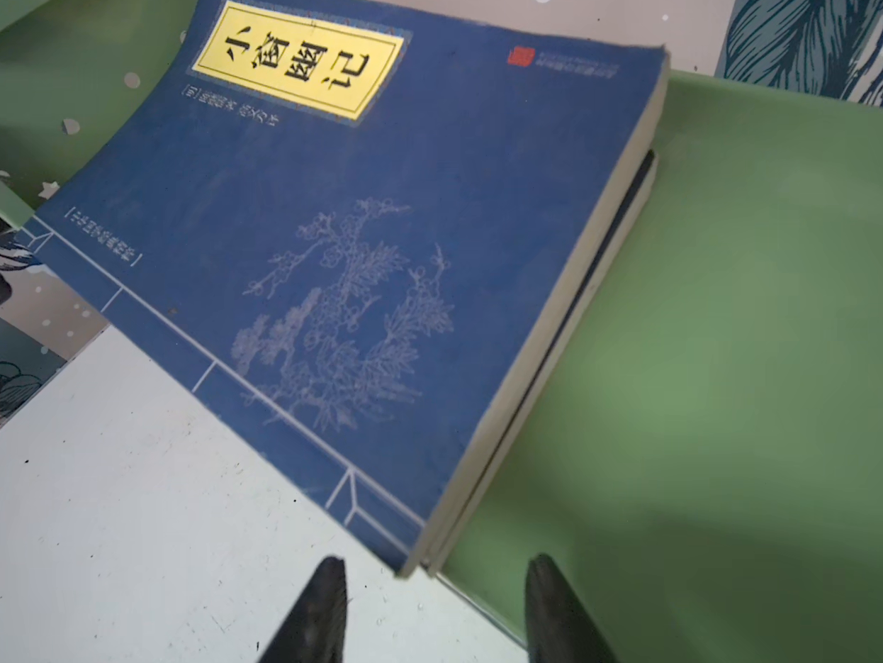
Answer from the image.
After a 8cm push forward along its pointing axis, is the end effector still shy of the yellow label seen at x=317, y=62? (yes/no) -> Yes
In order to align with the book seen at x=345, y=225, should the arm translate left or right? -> left
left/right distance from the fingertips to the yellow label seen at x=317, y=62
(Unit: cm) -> left: 3.7
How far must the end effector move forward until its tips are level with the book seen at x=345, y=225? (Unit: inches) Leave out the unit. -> 2.6
